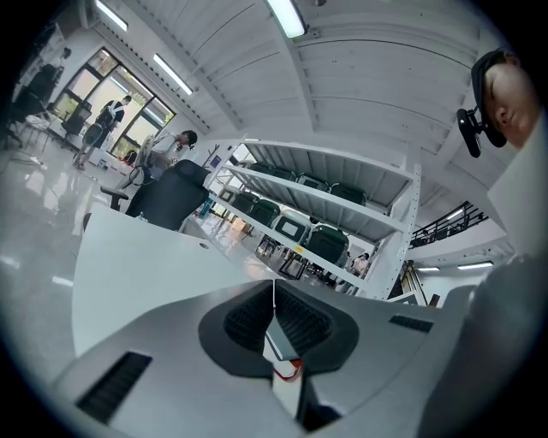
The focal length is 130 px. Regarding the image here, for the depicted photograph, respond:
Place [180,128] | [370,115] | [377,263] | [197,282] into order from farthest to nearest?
[180,128] → [370,115] → [377,263] → [197,282]

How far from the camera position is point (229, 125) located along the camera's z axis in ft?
10.576

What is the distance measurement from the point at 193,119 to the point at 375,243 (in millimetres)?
5648

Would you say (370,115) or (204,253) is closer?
(204,253)

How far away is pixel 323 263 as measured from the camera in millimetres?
759

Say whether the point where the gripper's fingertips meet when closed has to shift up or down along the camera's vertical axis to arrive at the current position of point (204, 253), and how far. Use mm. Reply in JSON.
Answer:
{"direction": "down", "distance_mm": 132}

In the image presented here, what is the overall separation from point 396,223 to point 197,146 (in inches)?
217.19

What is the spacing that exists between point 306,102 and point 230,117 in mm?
2063

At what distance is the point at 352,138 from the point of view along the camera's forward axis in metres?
1.682

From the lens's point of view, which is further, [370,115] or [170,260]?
[370,115]

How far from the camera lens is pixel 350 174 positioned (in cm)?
117.2

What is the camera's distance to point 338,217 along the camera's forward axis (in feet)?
3.909

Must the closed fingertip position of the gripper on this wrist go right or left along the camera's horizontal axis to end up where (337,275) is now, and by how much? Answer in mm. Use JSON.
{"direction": "right", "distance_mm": 365}

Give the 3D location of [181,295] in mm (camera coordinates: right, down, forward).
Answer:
(-252, 210, 269)

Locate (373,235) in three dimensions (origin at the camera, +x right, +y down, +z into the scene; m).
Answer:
(0.934, 0.179, 1.059)

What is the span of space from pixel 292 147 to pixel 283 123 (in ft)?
5.212

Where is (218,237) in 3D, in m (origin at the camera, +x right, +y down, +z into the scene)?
(-0.707, 0.255, 1.531)

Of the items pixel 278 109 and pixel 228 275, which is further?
pixel 278 109

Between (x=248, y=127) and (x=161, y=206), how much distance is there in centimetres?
304.3

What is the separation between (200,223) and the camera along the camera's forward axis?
153.5 cm

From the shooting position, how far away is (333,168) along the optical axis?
124.7 cm

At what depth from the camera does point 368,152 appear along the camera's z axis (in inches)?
61.74

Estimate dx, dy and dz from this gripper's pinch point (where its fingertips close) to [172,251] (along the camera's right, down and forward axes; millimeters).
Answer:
(-421, 84, 322)

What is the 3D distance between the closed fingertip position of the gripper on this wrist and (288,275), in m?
3.269

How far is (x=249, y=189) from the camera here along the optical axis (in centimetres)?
207.0

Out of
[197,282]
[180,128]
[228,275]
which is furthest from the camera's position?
[180,128]

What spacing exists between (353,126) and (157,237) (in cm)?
255.4
